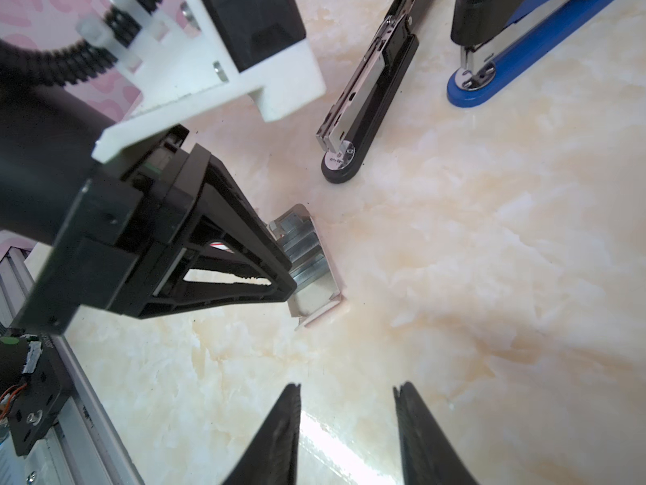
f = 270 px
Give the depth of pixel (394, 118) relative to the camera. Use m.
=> 0.233 m, roughly.
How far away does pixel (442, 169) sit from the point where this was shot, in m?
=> Around 0.194 m.
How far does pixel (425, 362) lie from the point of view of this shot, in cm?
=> Roughly 15.6 cm from the viewpoint.
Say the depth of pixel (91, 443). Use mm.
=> Approximately 268 mm.
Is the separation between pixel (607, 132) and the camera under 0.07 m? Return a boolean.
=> false
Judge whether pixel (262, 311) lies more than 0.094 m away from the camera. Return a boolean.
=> true
